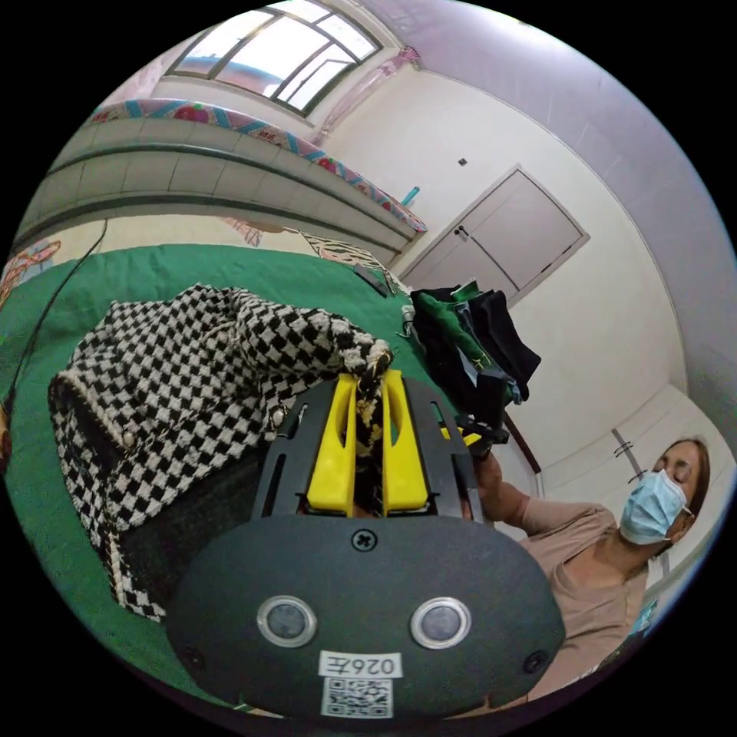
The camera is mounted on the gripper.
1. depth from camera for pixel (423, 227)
225 cm
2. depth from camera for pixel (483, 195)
181 cm
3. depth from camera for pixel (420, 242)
239 cm
